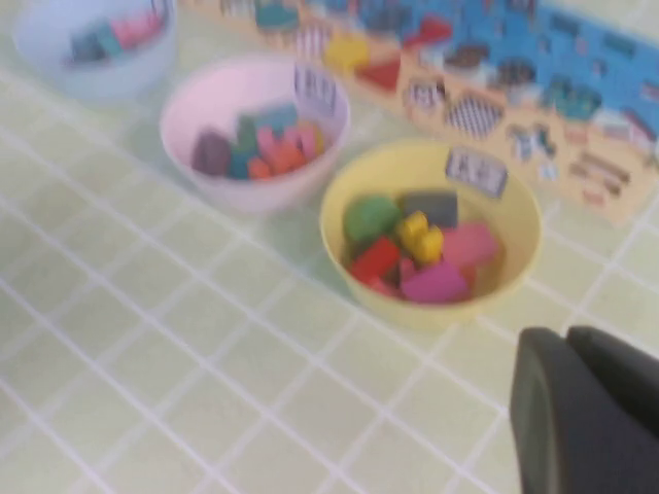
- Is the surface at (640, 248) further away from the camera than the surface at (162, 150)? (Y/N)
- N
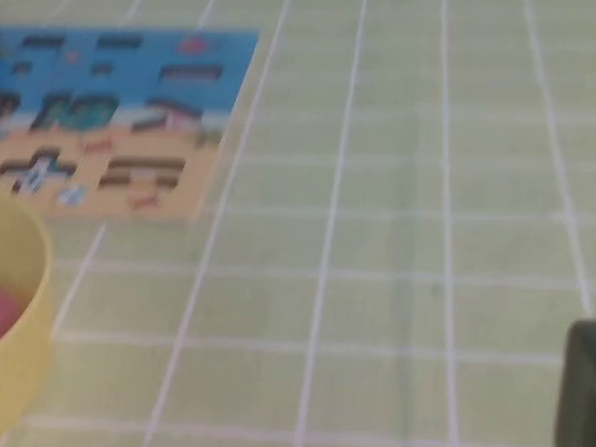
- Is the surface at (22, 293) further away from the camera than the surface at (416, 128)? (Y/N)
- N
